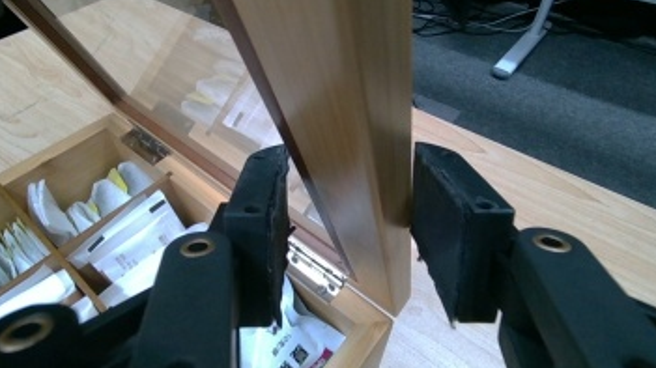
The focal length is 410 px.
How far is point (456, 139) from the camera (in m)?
0.370
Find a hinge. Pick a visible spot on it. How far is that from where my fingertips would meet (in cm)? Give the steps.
Where the fingertips would meet: at (348, 178), depth ≈ 11.2 cm
Hinge: at (313, 271), depth ≈ 19.7 cm
Ahead = object depth - fingertip depth = 19.7 - 11.2 = 8.5 cm
Right of the fingertips ≈ -1.0 cm
Down from the fingertips ≈ 5.2 cm
Total distance = √(ahead² + right² + down²) = √(8.5² + (-1.0)² + 5.2²) = 10.0 cm
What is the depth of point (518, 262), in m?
0.067
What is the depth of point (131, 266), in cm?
22.4
